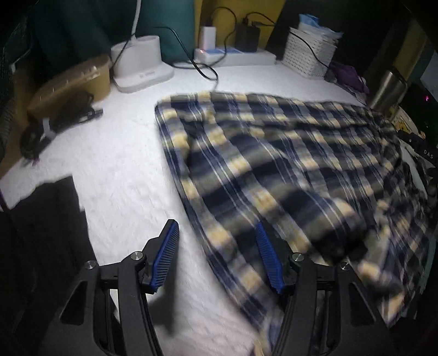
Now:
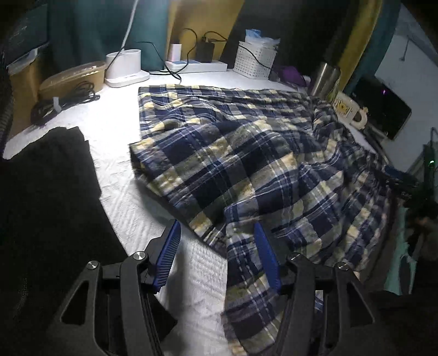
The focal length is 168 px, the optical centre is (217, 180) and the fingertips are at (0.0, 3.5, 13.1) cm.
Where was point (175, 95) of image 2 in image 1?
[213, 117]
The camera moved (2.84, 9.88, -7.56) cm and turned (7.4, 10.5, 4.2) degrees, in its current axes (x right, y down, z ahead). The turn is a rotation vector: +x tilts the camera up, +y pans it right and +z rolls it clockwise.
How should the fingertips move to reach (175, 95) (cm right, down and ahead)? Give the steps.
Match in image 1: (213, 117)
Lens distortion: too large to triangulate
Depth by eye: about 25.0 cm
Right of the camera: about -7.0 cm
Down from the camera: about -14.3 cm
From the fingertips = (right, down, depth) - fingertips = (-7.0, -14.3, 25.0) - (0.0, 3.5, 13.1) = (-7.0, -17.8, 11.9) cm
Is that point where the fingertips would close? no
